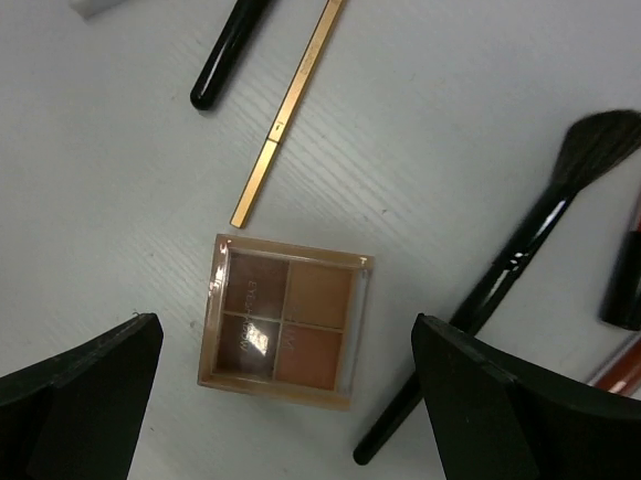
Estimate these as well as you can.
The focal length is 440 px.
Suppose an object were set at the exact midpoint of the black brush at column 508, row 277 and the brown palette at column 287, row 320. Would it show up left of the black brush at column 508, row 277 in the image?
yes

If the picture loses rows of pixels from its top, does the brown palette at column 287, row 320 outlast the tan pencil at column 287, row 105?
yes

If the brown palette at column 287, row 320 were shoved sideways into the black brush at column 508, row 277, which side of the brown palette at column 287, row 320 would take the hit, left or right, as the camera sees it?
right

